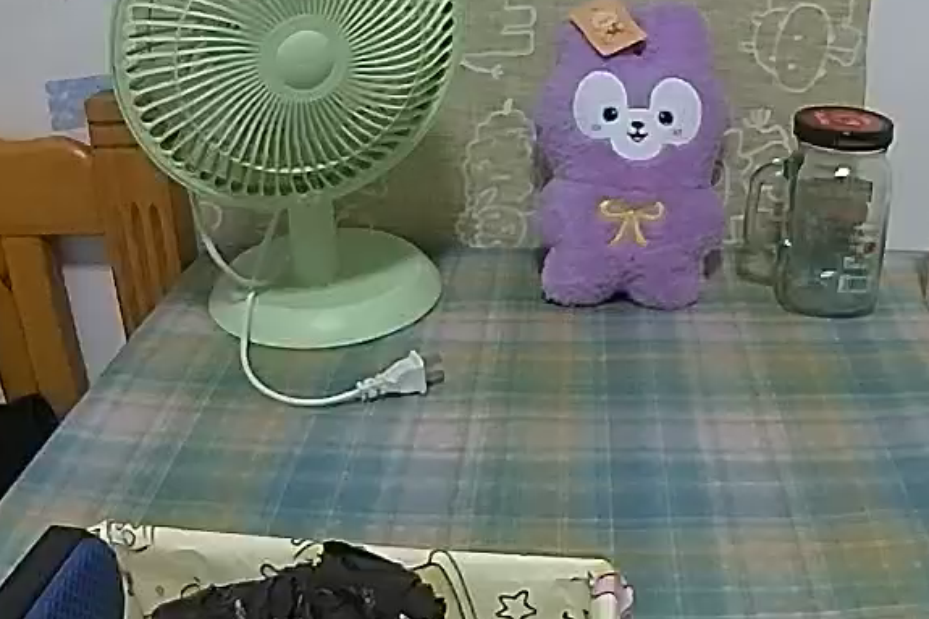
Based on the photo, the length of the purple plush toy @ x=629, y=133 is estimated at 0.178 m.
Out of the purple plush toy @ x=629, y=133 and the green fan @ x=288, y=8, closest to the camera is the green fan.
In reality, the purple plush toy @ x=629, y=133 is 0.124 m wide.
